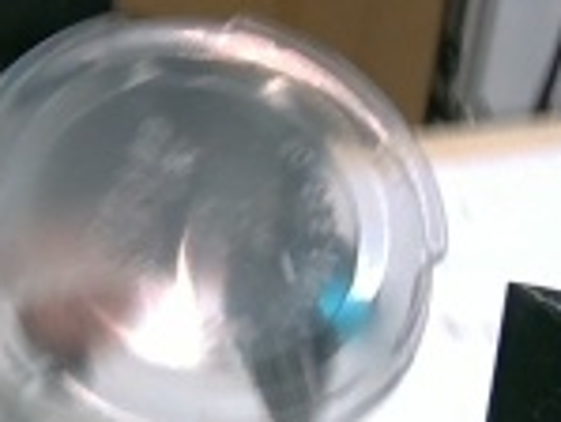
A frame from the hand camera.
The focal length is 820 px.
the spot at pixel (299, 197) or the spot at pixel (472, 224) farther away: The spot at pixel (472, 224)
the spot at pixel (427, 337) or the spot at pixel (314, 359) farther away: The spot at pixel (427, 337)
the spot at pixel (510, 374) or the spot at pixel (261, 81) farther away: The spot at pixel (261, 81)
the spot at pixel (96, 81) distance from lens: 13.0 cm
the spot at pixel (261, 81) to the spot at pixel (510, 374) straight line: 6.0 cm
